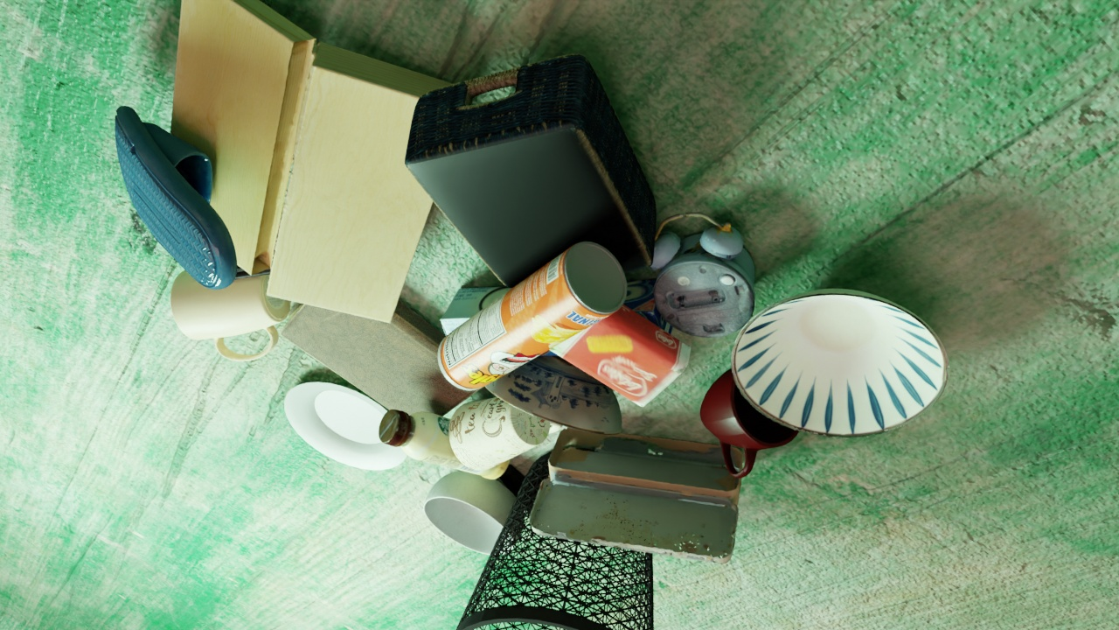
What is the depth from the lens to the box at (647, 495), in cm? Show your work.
Edges: (539, 487), (737, 515)
Real size across the line of sight ≈ 21.9 cm
Size in pixels = sqrt((737 - 539)^2 + (515 - 487)^2) = 200 px
Focal length ≈ 800 px
Distance from the camera = focal length * real size / size in pixels = 800 * 21.9 / 200 = 87.6 cm
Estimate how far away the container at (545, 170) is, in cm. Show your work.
Edges: (414, 178), (620, 122)
Real size across the line of sight ≈ 17.2 cm
Size in pixels = sqrt((620 - 414)^2 + (178 - 122)^2) = 213 px
Distance from the camera = focal length * real size / size in pixels = 800 * 17.2 / 213 = 64.6 cm
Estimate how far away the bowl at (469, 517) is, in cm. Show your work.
Edges: (431, 488), (505, 523)
Real size across the line of sight ≈ 10.9 cm
Size in pixels = sqrt((505 - 431)^2 + (523 - 488)^2) = 82 px
Distance from the camera = focal length * real size / size in pixels = 800 * 10.9 / 82 = 106.3 cm
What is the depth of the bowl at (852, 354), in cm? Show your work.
Edges: (731, 363), (946, 363)
Real size across the line of sight ≈ 19.2 cm
Size in pixels = 946 - 731 = 215 px
Distance from the camera = focal length * real size / size in pixels = 800 * 19.2 / 215 = 71.4 cm
